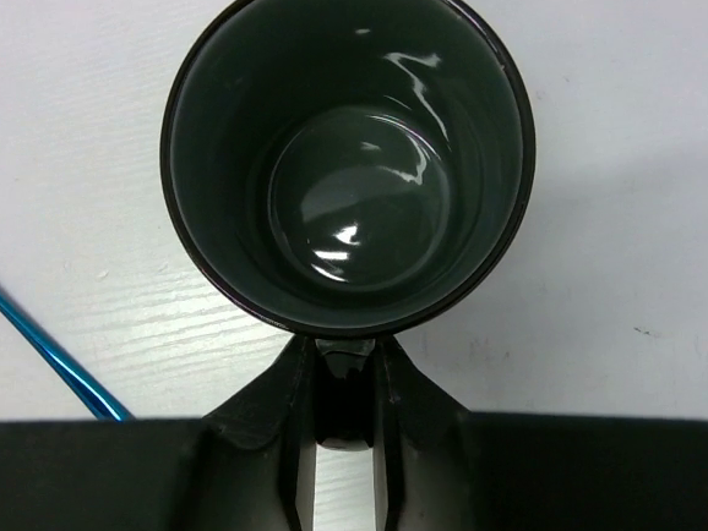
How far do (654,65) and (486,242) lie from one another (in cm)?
13.9

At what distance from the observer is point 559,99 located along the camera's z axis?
19.8 centimetres

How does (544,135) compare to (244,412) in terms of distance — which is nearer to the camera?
(244,412)

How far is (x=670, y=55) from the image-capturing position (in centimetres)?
19.6

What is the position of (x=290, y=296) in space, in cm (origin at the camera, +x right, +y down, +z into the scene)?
(-1.9, 0.9, 14.1)

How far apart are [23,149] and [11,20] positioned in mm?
59

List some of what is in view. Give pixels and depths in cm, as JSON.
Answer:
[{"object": "dinner table", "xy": [643, 163], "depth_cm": 19.5}, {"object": "dark glossy mug", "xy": [349, 151], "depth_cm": 16.2}]

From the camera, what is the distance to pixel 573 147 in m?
0.197

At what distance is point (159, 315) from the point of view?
20.3 centimetres

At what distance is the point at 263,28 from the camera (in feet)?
0.399

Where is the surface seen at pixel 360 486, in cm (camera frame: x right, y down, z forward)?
(0.3, 9.1, 19.6)

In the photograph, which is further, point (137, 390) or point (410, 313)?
point (137, 390)

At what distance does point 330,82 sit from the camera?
5.71 inches

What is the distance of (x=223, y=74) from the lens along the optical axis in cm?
12.3

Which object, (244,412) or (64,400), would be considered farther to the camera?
(64,400)

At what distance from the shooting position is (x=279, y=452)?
61mm

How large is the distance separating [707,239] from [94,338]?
25.6 centimetres

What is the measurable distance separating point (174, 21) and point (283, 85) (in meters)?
0.104
